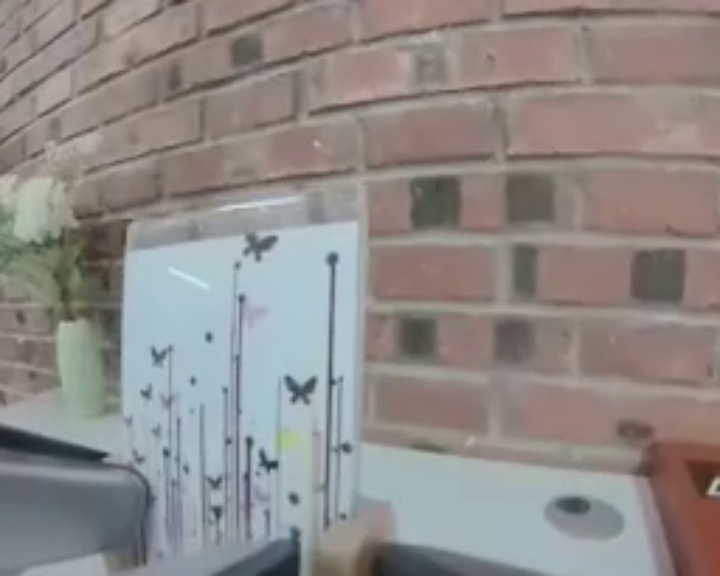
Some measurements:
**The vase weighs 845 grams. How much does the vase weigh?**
The vase weighs 845 grams.

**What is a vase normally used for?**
It is normally used for holding and displaying flowers.

**What's the 3D distance pixel column 423, row 271 to the panel @ column 240, row 369? (Unit: cm)**
26.7 cm

**What distance is the panel @ column 240, row 369 from the camera at? (Unit: cm)**
11.4 cm

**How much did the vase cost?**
I can't tell its price.

**What's the distance to pixel column 485, row 481 from the camera position? (Unit: cm)**
31.9 cm

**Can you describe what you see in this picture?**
A clear-edged panel printted with butterflies and thin stems stands on a white surface in front of a brick wall, with a green vase of pale flowers to the left.

